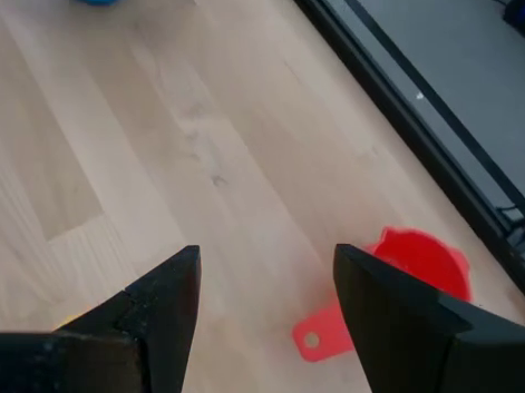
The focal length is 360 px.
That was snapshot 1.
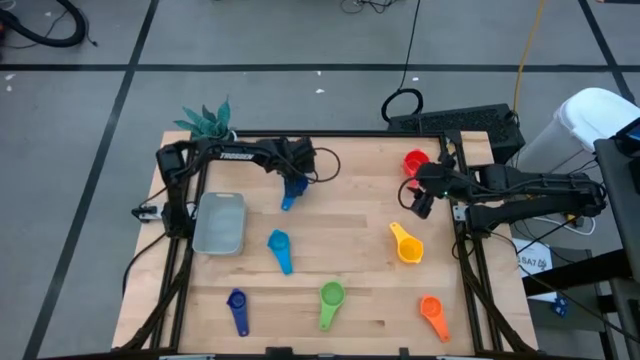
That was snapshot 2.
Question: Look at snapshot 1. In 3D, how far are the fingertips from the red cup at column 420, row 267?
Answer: 24.6 cm

